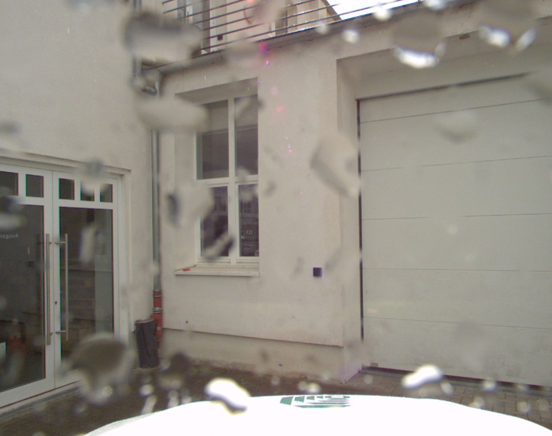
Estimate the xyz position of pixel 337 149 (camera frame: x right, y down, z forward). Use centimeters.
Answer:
(73, -77, 495)

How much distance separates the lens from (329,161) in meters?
4.90

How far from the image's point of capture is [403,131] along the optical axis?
5.25m

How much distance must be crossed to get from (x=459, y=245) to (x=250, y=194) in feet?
9.88

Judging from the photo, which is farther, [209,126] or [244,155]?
[244,155]

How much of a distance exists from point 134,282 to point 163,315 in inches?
23.2

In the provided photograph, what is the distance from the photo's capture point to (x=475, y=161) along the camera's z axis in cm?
483

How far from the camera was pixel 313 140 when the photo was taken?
199 inches

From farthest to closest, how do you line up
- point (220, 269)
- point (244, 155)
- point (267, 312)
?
point (244, 155) > point (220, 269) > point (267, 312)

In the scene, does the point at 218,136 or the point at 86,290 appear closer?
the point at 86,290

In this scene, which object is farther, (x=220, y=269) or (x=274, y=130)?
(x=220, y=269)

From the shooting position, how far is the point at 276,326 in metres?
5.07

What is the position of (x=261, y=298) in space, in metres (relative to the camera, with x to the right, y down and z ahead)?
(-0.16, 0.98, 5.32)

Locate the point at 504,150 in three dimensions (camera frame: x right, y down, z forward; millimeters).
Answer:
(2578, -746, 4671)

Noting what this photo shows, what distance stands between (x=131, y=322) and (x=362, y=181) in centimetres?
357

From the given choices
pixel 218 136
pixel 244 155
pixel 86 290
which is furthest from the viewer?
pixel 244 155

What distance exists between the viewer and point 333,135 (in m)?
4.93

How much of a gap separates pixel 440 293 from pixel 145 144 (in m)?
4.39

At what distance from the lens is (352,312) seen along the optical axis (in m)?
5.22

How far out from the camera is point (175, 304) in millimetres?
5983

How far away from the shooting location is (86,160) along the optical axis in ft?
17.6

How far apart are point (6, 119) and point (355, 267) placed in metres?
4.13

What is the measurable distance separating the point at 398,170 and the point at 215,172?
3.42 metres
